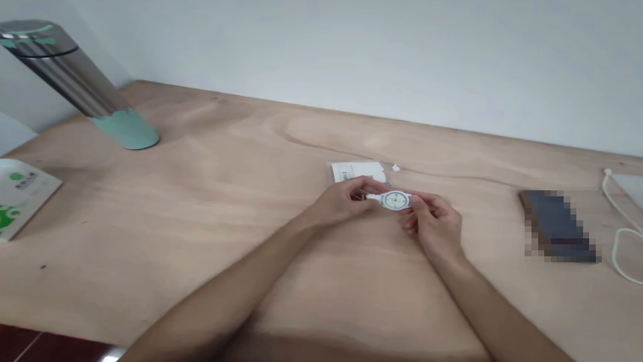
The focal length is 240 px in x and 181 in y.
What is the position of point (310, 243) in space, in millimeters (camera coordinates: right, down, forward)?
(-15, 120, 342)

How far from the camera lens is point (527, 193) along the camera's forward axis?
0.41 meters

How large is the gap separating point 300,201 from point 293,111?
1.013 ft

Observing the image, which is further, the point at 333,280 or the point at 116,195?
the point at 116,195

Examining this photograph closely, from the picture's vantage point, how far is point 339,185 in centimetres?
33.9

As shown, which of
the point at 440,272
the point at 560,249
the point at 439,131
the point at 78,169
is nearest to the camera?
the point at 440,272

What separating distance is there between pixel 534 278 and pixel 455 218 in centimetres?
17.8

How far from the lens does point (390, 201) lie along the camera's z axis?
359mm

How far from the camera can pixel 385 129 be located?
530 mm

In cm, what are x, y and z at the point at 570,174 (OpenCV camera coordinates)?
(53.6, -1.8, 47.5)

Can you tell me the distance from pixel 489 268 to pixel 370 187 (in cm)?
23.7

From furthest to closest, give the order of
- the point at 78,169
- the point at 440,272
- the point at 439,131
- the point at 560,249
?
the point at 439,131 > the point at 78,169 > the point at 560,249 > the point at 440,272

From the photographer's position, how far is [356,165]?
0.44 m

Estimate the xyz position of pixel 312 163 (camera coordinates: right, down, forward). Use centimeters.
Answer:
(-1.5, -4.2, 44.6)

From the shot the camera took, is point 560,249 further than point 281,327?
Yes

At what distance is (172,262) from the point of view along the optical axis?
321mm

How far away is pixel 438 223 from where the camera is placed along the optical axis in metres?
0.30

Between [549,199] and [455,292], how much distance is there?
0.970 ft

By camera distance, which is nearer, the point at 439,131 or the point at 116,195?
the point at 116,195

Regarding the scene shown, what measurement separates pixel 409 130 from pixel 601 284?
1.534 feet

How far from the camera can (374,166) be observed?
1.435 feet

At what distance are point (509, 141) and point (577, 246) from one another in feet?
1.05

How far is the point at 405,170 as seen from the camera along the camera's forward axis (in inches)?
17.88
